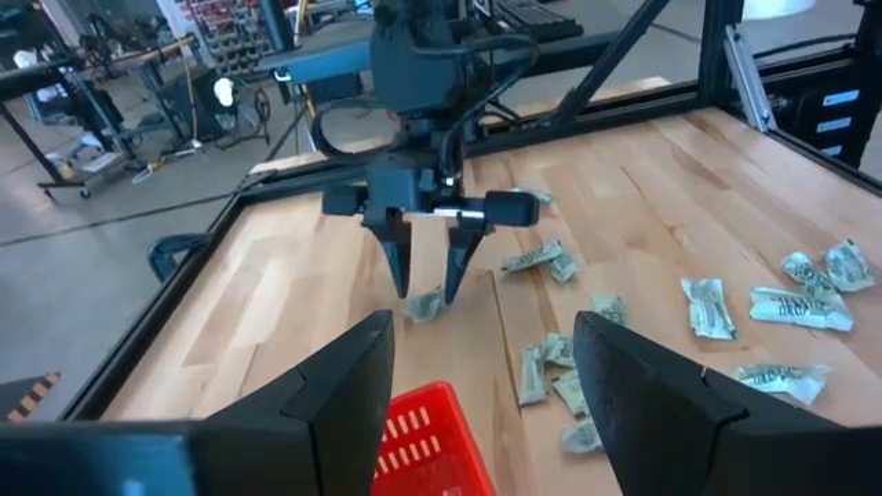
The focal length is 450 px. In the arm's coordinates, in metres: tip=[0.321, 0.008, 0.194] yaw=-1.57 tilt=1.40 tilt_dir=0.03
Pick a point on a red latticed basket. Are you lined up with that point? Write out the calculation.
Red latticed basket: at (430, 463)
Spot straight below the gripper: below the picture
Error right in the picture ≈ -0.058 m
Error up in the picture ≈ 0.093 m
Picture right, in the arm's axes = (cos(yaw), sin(yaw)) = (cos(-1.57), sin(-1.57)) = (0.001, -1.000)
Picture up, in the arm's axes = (-sin(yaw), cos(yaw)) = (1.000, 0.001)
Move = error right * picture right + error up * picture up = -0.058 * (0.001, -1.000) + 0.093 * (1.000, 0.001) = (0.093, 0.058) m
Target = tip + move = (0.321, 0.008) + (0.093, 0.058) = (0.414, 0.066) m
Length of the move = sqrt(0.093^2 + 0.058^2) = 0.110 m
Lined up (within 0.02 m)? 0.110 >= 0.02, so no
